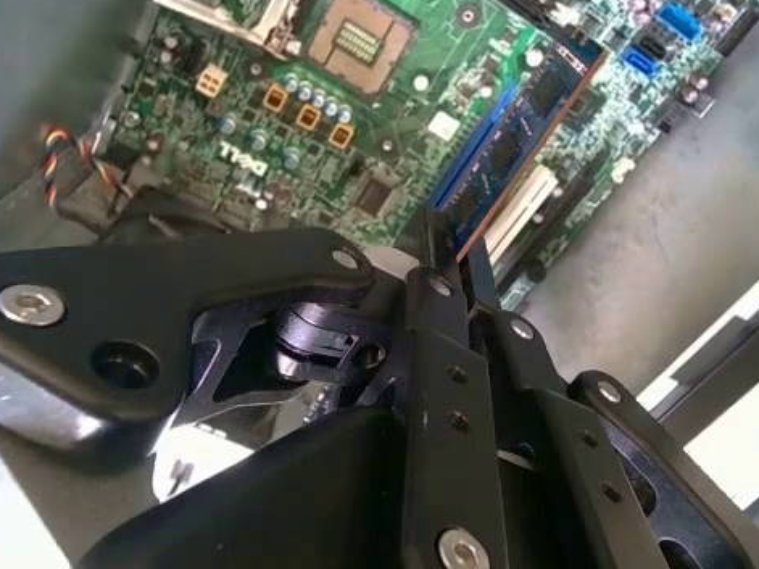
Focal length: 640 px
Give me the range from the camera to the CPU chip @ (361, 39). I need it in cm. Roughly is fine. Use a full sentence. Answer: The depth of the CPU chip @ (361, 39) is 31cm.
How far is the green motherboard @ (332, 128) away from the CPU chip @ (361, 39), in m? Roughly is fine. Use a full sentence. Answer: Going straight from the green motherboard @ (332, 128) to the CPU chip @ (361, 39) covers 0.05m.
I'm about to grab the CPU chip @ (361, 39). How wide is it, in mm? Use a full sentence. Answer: A grasp on the CPU chip @ (361, 39) requires a jaw opening of about 40mm.
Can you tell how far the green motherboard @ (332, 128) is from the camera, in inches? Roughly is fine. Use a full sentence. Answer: Measured from the camera, the green motherboard @ (332, 128) is 13in away.
